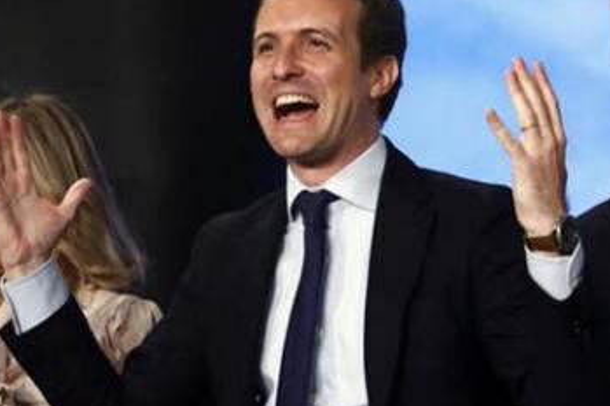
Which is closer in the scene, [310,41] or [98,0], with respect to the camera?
[310,41]

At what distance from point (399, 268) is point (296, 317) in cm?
18

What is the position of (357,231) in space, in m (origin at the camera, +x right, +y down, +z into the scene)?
(0.08, 0.04, 5.07)

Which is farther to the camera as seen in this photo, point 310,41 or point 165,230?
point 165,230

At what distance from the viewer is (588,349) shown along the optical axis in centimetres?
452

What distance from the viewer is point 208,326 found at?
5205mm

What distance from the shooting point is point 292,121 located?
5182 mm

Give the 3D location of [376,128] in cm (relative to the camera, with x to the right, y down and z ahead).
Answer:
(11, -11, 533)

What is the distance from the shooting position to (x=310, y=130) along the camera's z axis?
5.16m

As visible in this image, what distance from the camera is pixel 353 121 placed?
523 centimetres

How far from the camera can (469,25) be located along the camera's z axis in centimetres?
697

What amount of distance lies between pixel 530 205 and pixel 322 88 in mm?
753

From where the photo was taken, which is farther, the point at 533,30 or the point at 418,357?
the point at 533,30

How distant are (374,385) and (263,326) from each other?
35 cm

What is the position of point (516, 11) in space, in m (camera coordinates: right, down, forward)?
(0.42, -0.38, 6.92)

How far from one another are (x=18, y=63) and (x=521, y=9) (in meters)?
1.66

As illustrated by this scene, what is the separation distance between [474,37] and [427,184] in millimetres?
1903

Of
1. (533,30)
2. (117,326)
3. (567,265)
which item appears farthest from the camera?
(533,30)

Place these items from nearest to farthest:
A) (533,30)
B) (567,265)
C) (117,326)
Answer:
(567,265), (117,326), (533,30)

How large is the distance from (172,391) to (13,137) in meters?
0.45

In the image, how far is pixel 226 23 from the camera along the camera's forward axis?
302 inches

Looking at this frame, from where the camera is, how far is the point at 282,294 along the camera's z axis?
16.7ft

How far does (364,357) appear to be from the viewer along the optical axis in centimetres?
479
